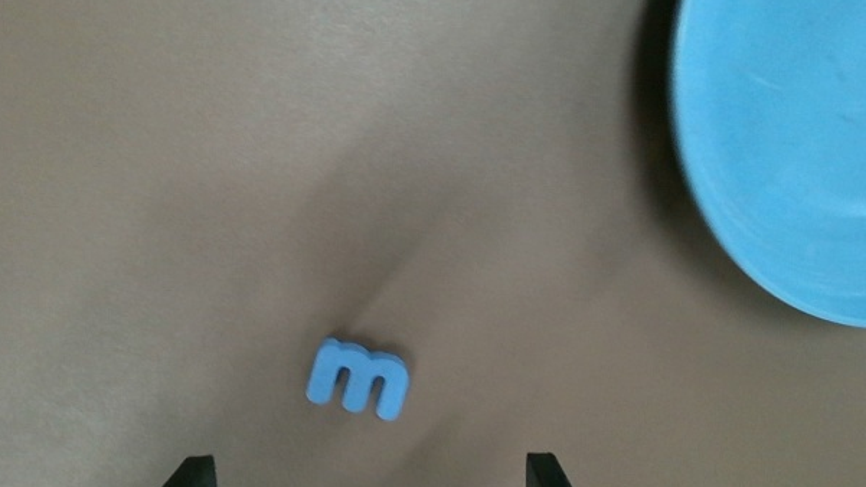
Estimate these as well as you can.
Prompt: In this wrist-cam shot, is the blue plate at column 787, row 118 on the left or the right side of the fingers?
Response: right

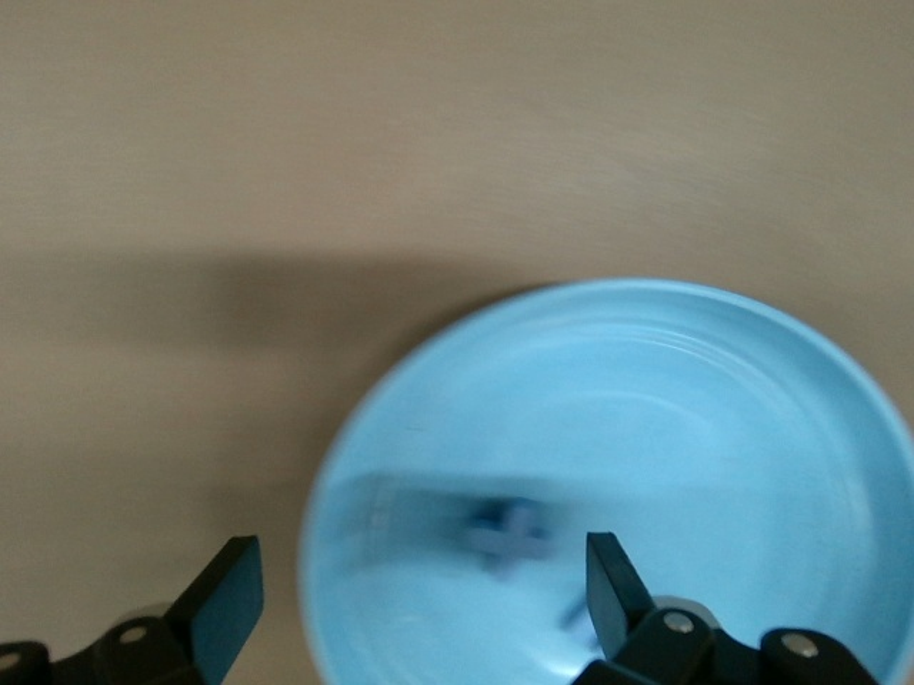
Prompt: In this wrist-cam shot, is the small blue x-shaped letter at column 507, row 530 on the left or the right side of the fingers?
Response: right

